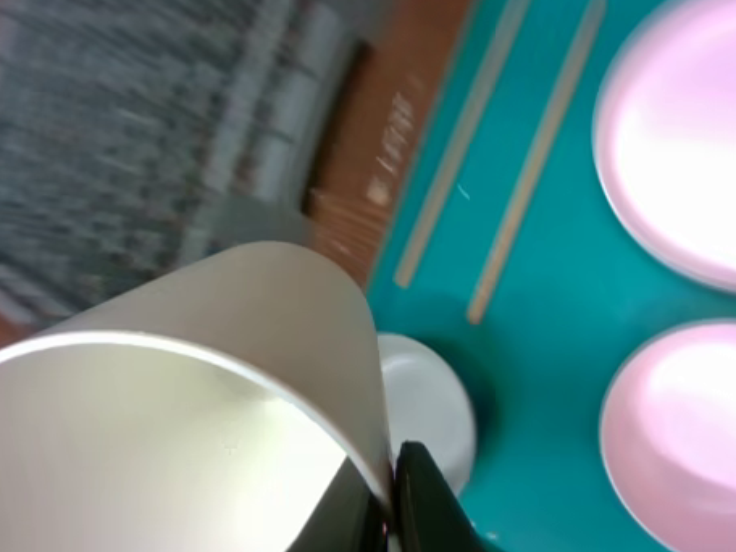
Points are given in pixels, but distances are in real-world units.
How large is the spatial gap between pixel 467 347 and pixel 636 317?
0.112m

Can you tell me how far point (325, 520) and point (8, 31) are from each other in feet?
2.616

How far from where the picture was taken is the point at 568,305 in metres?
0.338

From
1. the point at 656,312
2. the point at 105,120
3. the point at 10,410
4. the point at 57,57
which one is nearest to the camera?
the point at 10,410

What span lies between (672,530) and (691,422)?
0.192ft

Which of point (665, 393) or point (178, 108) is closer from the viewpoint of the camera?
point (665, 393)

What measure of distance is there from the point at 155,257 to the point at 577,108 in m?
0.391

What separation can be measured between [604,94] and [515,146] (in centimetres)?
6.7

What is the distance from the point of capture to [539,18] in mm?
369

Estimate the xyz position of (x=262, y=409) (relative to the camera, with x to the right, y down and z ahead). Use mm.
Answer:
(-31, 40, 158)

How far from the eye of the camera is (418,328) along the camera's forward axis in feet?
1.273

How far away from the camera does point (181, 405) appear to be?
14.0cm

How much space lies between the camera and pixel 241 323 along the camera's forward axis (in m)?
0.079

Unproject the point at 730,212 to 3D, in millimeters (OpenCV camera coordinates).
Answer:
(211, -37, 294)

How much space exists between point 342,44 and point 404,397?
10.93 inches

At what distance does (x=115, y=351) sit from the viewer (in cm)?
11.8

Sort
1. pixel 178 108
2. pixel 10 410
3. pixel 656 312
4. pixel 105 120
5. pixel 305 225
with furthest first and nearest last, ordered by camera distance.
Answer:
pixel 105 120
pixel 178 108
pixel 305 225
pixel 656 312
pixel 10 410

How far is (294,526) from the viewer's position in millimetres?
137

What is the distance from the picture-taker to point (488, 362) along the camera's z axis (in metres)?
0.360

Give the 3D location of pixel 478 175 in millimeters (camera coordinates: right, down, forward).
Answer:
(81, -73, 379)

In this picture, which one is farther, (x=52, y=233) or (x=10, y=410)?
(x=52, y=233)

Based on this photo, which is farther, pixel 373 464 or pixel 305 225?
pixel 305 225

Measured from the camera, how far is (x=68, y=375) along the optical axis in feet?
0.350
